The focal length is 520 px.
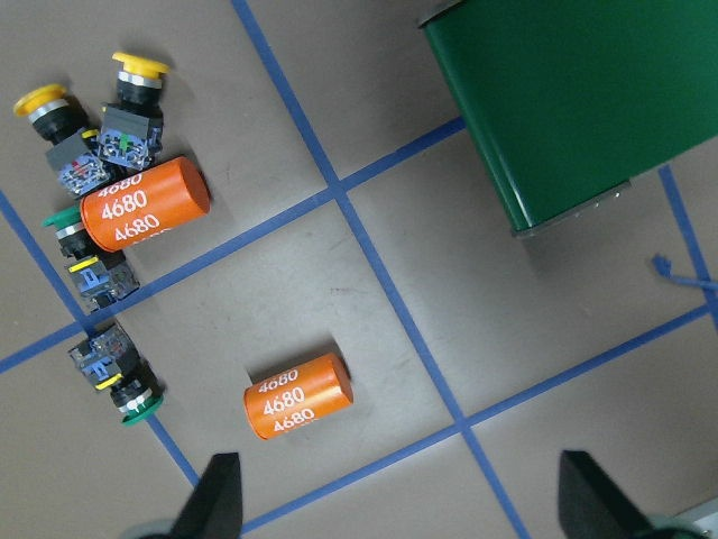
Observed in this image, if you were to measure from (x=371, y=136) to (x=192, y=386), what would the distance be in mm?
263

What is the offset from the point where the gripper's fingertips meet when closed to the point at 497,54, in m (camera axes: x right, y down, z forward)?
(0.071, -0.192, 0.162)

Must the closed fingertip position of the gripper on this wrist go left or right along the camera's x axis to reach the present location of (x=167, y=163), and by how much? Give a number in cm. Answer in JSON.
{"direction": "left", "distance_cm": 15.4}

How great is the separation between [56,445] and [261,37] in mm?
392

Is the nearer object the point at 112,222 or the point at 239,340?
the point at 112,222

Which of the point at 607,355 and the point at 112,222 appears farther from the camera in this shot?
the point at 607,355

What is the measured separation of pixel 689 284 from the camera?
0.44 meters

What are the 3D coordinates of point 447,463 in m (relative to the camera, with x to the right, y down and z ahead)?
(0.077, 0.180, 0.479)

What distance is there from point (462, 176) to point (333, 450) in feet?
0.88

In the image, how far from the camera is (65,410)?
45.4 cm

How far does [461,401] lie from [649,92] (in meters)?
0.28

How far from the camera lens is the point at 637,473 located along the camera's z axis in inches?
19.19

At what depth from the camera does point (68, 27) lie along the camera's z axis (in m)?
0.38

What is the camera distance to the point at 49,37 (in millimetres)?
381

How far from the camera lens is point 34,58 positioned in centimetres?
38.4

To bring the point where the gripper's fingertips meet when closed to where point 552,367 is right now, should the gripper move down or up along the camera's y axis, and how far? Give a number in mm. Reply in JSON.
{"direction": "down", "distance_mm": 29}

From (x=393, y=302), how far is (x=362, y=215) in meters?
0.08

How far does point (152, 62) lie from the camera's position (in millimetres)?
370

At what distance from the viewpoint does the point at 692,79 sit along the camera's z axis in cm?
33.0

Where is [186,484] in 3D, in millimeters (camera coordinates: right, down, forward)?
(-163, 198, 476)

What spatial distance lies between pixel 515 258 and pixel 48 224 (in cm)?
36.2

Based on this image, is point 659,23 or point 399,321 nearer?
point 659,23

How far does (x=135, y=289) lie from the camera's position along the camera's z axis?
0.42 meters

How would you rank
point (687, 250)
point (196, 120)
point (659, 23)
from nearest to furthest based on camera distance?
point (659, 23), point (196, 120), point (687, 250)

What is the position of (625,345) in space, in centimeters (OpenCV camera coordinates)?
(22.9, 6.7, 45.4)

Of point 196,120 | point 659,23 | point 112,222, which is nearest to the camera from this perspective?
point 659,23

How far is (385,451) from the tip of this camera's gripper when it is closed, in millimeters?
333
